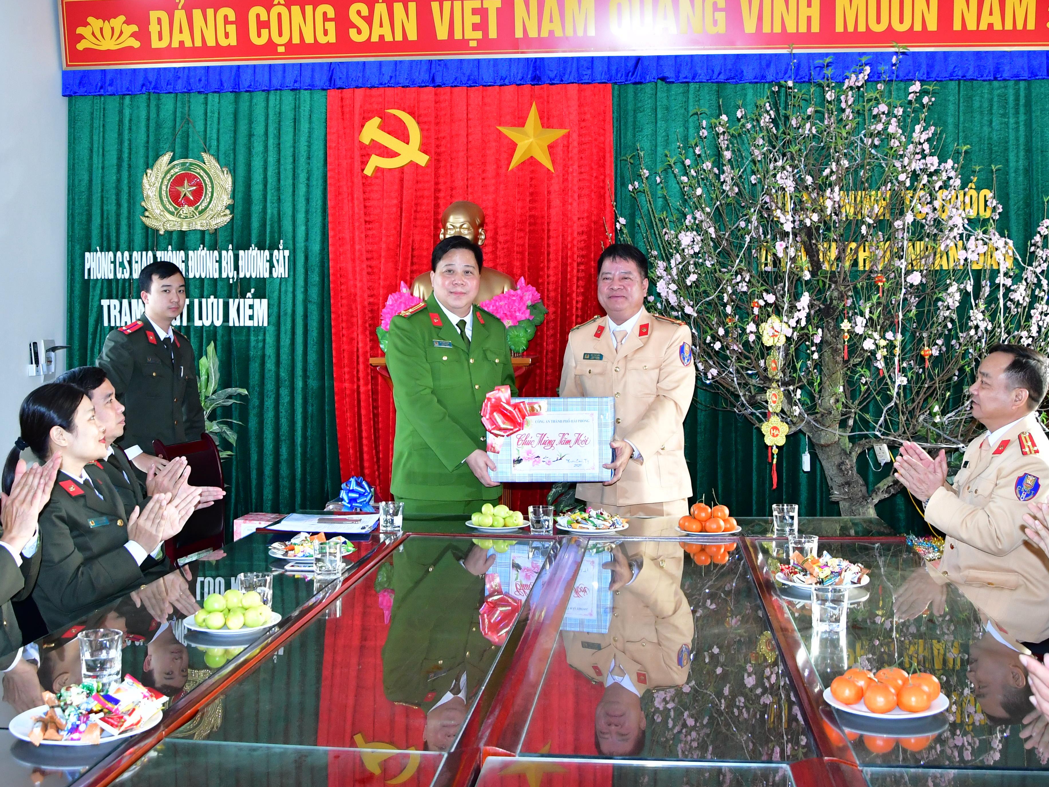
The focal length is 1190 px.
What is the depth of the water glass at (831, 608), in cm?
247.7
